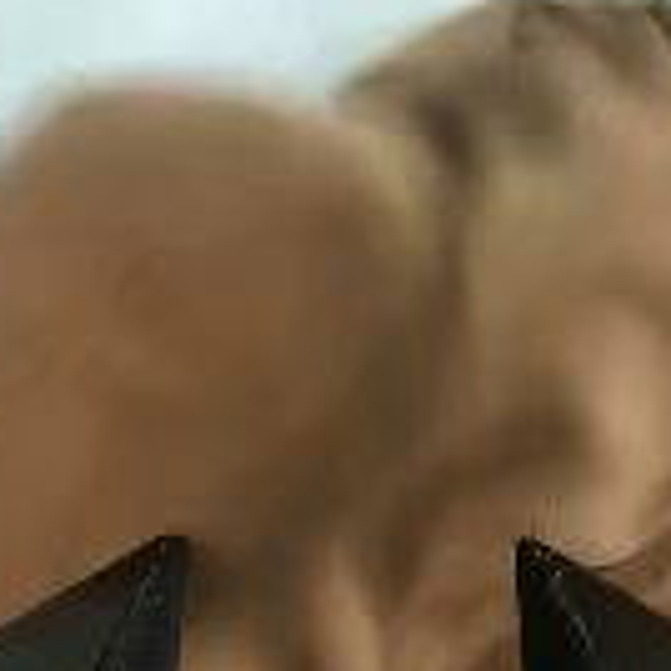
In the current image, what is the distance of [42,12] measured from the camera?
0.236m

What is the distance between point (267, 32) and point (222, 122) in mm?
22

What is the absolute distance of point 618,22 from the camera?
0.300 metres

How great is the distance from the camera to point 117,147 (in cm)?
24.9

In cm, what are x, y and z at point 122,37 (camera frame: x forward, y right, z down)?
(24.5, -4.2, -6.0)

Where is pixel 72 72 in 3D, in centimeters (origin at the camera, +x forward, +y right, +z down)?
(24.1, -5.2, -5.2)

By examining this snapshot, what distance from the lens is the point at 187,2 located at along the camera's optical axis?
0.251 meters

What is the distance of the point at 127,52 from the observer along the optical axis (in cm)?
24.6

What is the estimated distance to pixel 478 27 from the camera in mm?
286

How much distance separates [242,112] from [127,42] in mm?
29

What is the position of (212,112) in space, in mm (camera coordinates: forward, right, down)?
(257, -26, -47)

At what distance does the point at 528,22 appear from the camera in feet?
0.953

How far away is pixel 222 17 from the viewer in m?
0.255

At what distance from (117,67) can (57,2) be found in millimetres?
17

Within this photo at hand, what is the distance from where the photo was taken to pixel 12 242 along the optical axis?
24.3 centimetres
